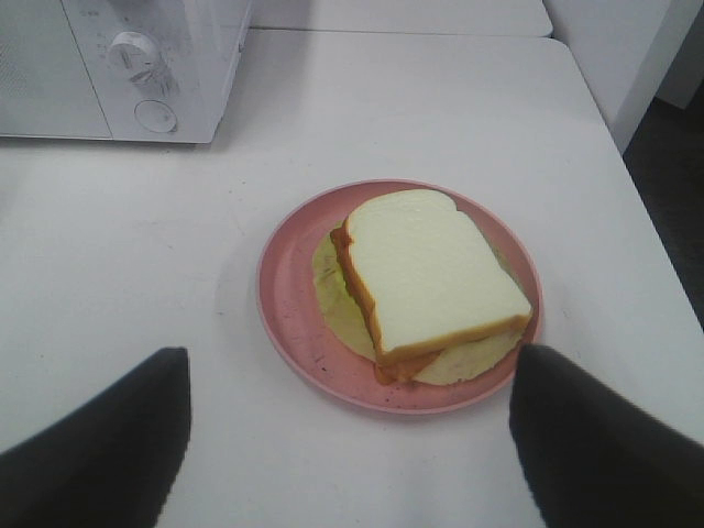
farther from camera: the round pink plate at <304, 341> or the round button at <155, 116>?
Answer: the round button
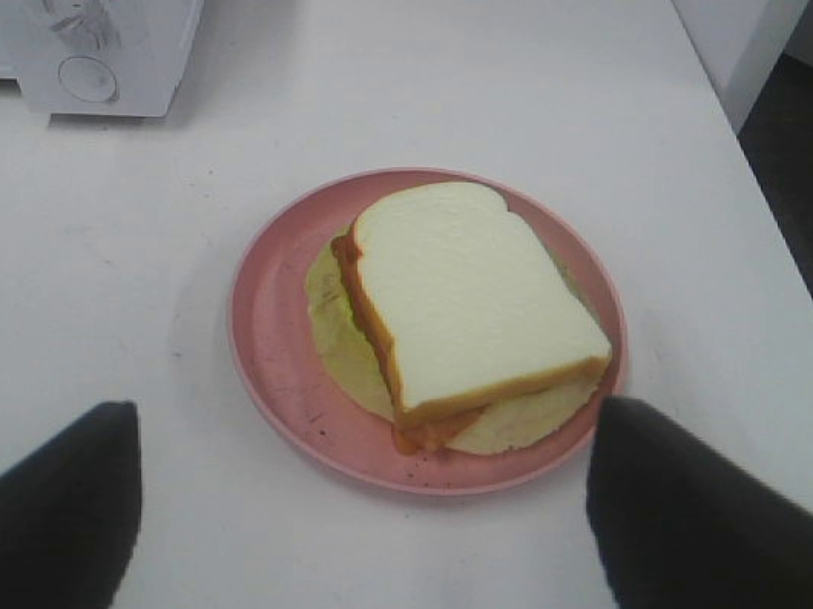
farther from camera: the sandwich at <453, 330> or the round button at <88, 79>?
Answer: the round button
